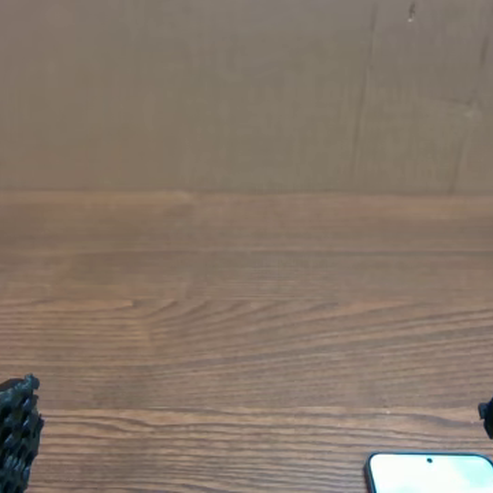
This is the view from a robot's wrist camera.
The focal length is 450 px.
the phone seen at [401, 471] left-right offset relative to the gripper: 8.8cm to the right.
the phone seen at [401, 471] depth along approach from fingertips: 10.2cm.
